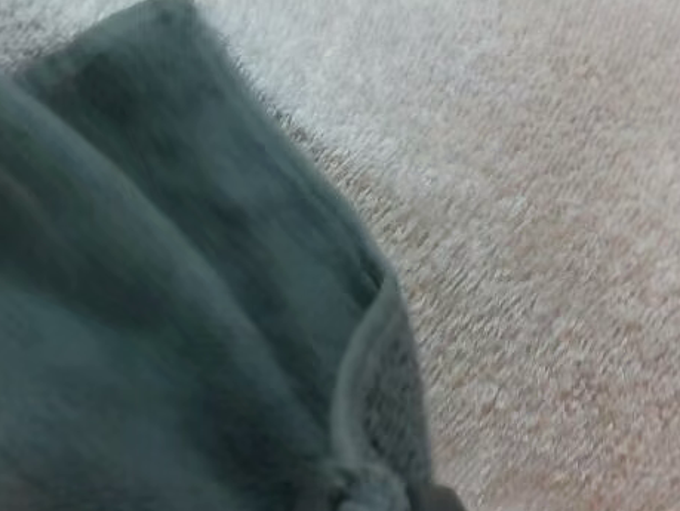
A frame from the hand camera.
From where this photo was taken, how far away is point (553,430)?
31.0 cm.
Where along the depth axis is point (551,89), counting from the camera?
31.9 cm.
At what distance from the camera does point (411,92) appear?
31.6 cm.
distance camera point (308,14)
31.6 cm.
